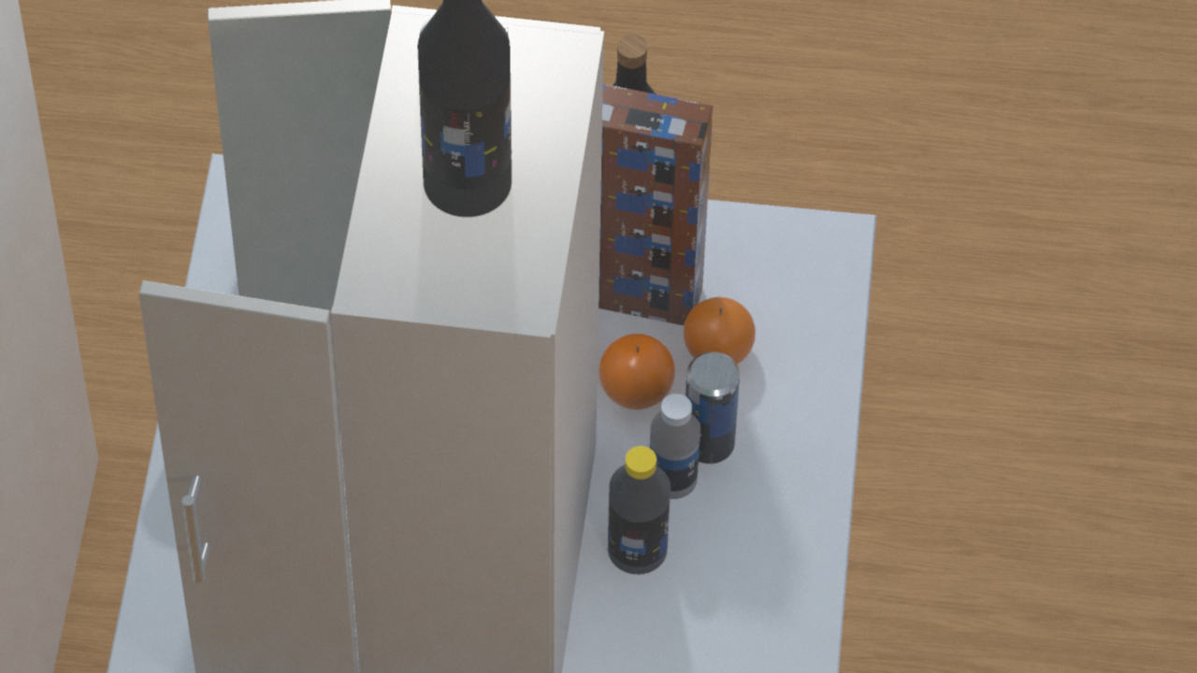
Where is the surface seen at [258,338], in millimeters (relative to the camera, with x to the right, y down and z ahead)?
(-286, 2, 3320)

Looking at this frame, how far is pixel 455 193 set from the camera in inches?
130.59

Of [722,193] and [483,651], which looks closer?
[483,651]

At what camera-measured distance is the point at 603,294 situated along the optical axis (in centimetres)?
409.4

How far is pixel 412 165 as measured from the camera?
3374 mm

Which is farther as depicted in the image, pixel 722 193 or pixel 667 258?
pixel 722 193

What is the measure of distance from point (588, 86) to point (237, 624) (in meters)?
0.670

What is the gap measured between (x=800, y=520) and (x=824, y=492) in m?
0.042

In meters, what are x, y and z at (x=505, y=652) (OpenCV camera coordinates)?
(-0.088, 0.299, 3.723)

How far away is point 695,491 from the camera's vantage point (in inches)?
157.20

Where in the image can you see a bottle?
(677, 444)

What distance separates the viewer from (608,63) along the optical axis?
5.142 m

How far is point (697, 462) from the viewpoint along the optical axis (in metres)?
3.958

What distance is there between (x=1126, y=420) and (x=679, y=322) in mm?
934

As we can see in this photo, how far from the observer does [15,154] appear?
4120 millimetres

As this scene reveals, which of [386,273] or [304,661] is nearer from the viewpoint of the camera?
[386,273]

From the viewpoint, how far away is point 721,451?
399.2 centimetres

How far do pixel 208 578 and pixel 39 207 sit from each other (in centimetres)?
74.7
